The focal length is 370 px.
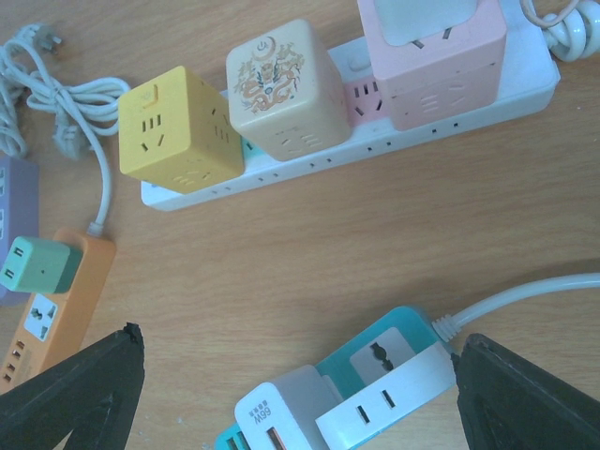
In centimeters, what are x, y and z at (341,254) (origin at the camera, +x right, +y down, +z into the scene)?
(3.1, 2.2, 25.8)

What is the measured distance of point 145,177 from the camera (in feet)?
0.81

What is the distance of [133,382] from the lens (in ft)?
0.29

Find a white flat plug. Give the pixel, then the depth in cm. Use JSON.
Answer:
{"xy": [390, 408], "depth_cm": 14.7}

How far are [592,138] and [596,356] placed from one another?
0.398 ft

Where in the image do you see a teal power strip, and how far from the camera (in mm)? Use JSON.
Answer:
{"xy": [398, 342], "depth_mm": 203}

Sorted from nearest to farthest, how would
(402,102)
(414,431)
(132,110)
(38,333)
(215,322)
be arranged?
(402,102) < (414,431) < (132,110) < (215,322) < (38,333)

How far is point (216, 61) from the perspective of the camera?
343 millimetres

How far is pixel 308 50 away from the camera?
0.20 meters

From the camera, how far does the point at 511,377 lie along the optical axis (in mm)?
71

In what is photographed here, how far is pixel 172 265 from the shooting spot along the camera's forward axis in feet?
1.04

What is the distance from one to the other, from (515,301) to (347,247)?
106 mm

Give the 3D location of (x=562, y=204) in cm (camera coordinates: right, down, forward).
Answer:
(15.3, -1.0, 21.0)

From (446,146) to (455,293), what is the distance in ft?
0.31

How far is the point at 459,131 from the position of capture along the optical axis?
0.24m

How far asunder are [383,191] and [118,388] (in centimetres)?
20.7

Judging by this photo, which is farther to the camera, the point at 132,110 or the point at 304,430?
the point at 132,110

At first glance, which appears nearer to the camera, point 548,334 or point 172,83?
point 548,334

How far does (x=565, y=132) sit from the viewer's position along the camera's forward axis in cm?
21.7
